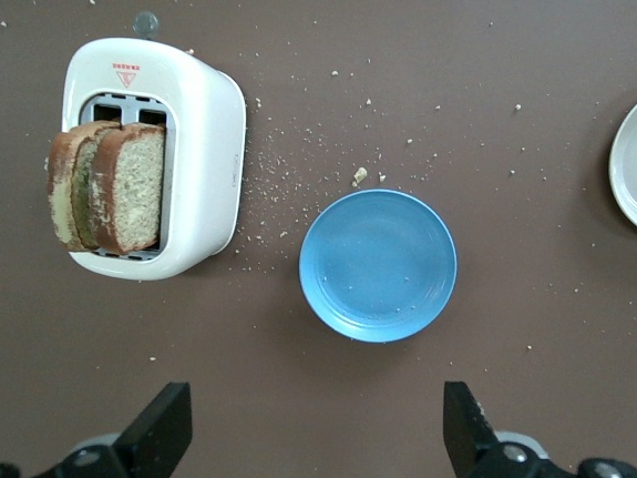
The blue plate near (378, 254) is how far from the brown wholegrain bread slice near (72, 151), in centimeters?
Answer:
35.3 centimetres.
For a two-finger grasp, how wide is the blue plate, in centimeters?
Answer:
19.7 centimetres.
The blue plate or the brown wholegrain bread slice near (72, 151): which one is nearer the camera?
Answer:
The brown wholegrain bread slice.
